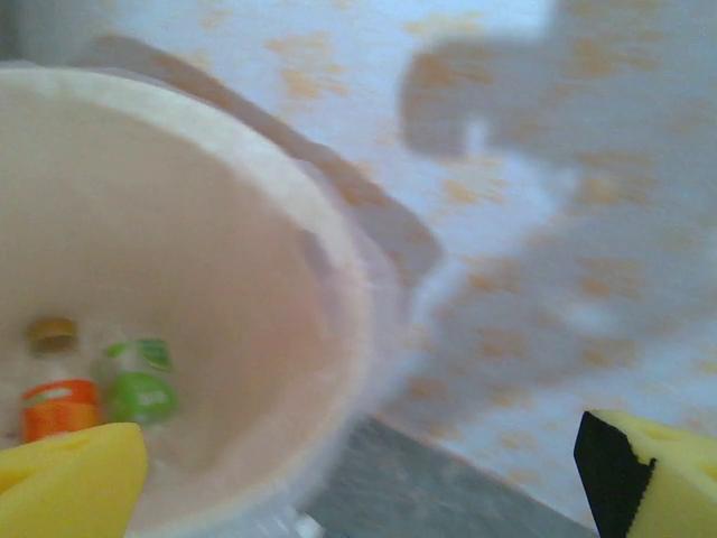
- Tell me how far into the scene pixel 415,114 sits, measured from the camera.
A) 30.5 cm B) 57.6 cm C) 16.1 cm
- A
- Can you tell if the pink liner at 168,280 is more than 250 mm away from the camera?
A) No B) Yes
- B
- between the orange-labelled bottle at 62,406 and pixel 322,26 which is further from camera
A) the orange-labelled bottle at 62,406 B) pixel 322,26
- A
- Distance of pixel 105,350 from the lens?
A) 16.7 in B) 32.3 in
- A
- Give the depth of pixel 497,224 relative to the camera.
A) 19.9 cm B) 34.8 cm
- B
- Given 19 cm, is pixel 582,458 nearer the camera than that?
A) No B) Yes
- B
